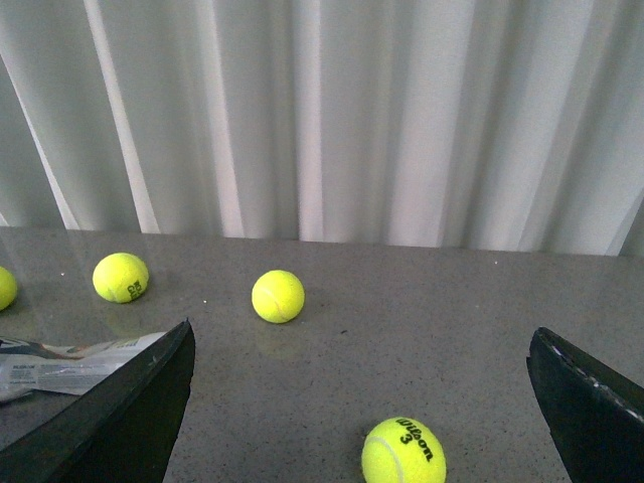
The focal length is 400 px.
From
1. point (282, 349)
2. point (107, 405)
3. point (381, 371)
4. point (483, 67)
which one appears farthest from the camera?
point (483, 67)

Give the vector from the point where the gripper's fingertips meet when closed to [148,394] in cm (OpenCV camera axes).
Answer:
(-4.2, 0.6, -2.3)

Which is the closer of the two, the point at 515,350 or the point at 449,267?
the point at 515,350

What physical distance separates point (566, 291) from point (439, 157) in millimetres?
279

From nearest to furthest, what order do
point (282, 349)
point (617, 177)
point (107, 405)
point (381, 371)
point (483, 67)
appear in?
point (107, 405)
point (381, 371)
point (282, 349)
point (483, 67)
point (617, 177)

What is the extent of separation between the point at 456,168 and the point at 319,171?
22.2 centimetres

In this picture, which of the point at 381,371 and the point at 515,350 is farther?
the point at 515,350

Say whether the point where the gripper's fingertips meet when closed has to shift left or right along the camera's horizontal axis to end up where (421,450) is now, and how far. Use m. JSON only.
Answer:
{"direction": "right", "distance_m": 0.070}

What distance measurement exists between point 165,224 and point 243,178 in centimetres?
18.0

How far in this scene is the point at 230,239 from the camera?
0.73 meters

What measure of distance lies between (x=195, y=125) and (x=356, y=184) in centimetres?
28.2

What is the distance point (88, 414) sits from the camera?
0.07 metres

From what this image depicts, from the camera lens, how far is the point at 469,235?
2.421 feet

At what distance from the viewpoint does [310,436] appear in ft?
1.26

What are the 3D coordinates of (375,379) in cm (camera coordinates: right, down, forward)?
(6.0, 14.9, 44.6)

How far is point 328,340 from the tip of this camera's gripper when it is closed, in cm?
41.1

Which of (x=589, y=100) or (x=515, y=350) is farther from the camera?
(x=589, y=100)

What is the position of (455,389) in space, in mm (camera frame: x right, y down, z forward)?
(145, 157, 435)

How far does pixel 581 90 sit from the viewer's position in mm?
572

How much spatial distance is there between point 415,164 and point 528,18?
24.5 cm

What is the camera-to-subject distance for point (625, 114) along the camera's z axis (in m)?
0.58

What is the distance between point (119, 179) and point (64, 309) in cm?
25.8

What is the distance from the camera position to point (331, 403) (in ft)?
1.38

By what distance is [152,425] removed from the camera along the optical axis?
0.08m

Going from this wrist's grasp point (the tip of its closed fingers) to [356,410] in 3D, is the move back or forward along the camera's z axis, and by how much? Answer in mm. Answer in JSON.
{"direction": "forward", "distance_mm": 311}

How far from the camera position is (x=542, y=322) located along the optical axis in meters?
0.54

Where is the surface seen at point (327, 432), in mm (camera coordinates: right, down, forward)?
(5, 182, 390)
